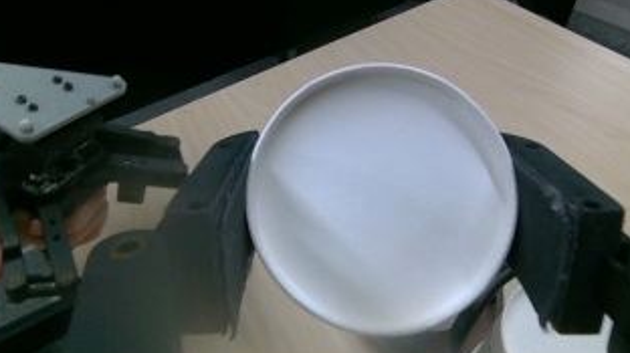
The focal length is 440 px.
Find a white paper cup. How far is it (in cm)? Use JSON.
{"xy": [382, 178], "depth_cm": 8.5}
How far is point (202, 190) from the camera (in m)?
0.07
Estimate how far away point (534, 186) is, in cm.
8.0
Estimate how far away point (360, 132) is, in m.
0.09
